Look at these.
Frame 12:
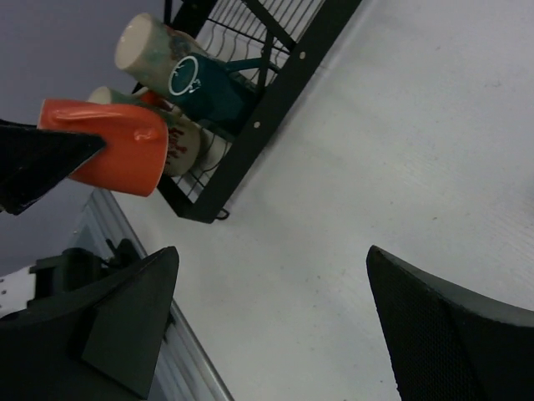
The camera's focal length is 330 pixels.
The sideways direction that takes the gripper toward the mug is left.
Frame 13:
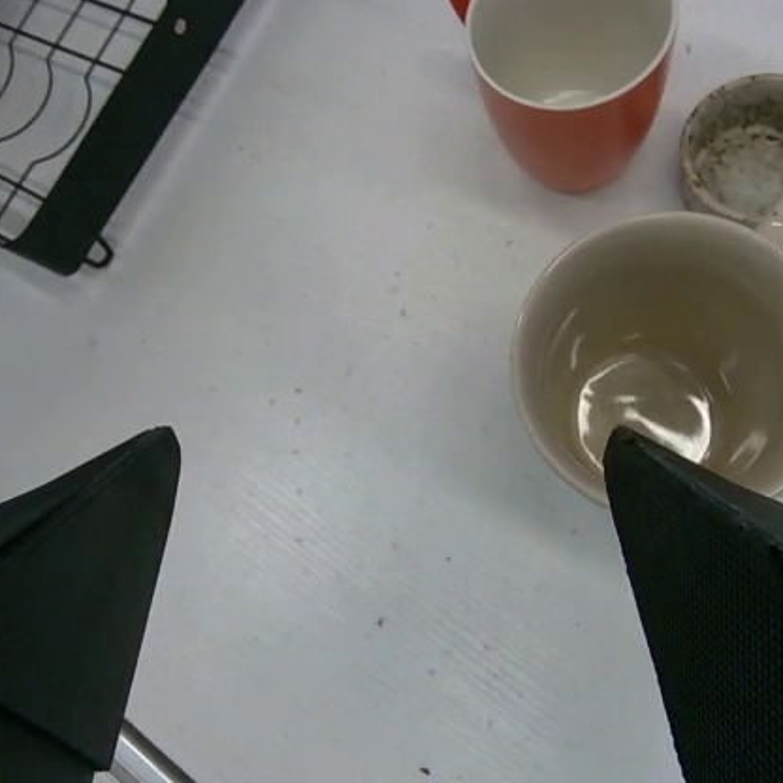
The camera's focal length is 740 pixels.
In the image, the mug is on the right.
